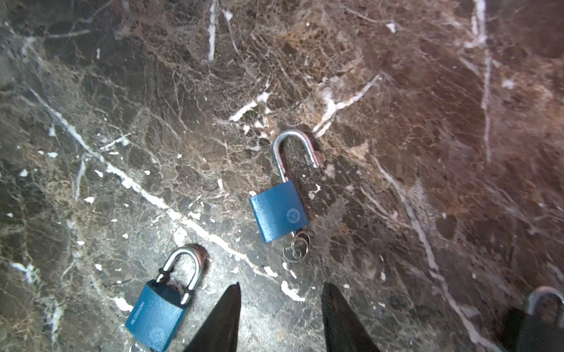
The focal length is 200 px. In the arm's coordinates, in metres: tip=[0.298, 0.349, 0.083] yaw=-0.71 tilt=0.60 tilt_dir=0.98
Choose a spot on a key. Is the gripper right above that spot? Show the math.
Key: at (296, 248)
Going straight down, the gripper lands at: (284, 260)
Error right in the image ≈ 0.010 m
Error up in the image ≈ 0.008 m
Image right, in the arm's axes = (cos(yaw), sin(yaw)) = (cos(-0.71), sin(-0.71)) = (0.758, -0.652)
Image up, in the arm's axes = (-sin(yaw), cos(yaw)) = (0.652, 0.758)
Move = error right · image right + error up · image up = 0.010 · (0.758, -0.652) + 0.008 · (0.652, 0.758) = (0.013, 0.000) m
Target = tip + move = (0.298, 0.349) + (0.013, 0.000) = (0.311, 0.349) m
Distance to move = √(0.013² + 0.000²) = 0.013 m
Lined up (within 0.02 m)? 0.013 < 0.02, so yes
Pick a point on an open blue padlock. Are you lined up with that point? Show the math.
Open blue padlock: at (279, 210)
Going straight down, the gripper lands at: (284, 260)
Error right in the image ≈ -0.002 m
Error up in the image ≈ 0.038 m
Image right, in the arm's axes = (cos(yaw), sin(yaw)) = (cos(-0.71), sin(-0.71)) = (0.758, -0.652)
Image up, in the arm's axes = (-sin(yaw), cos(yaw)) = (0.652, 0.758)
Move = error right · image right + error up · image up = -0.002 · (0.758, -0.652) + 0.038 · (0.652, 0.758) = (0.023, 0.030) m
Target = tip + move = (0.298, 0.349) + (0.023, 0.030) = (0.321, 0.379) m
Distance to move = √(0.023² + 0.030²) = 0.038 m
Lined up (within 0.02 m)? 0.038 ≥ 0.02, so no
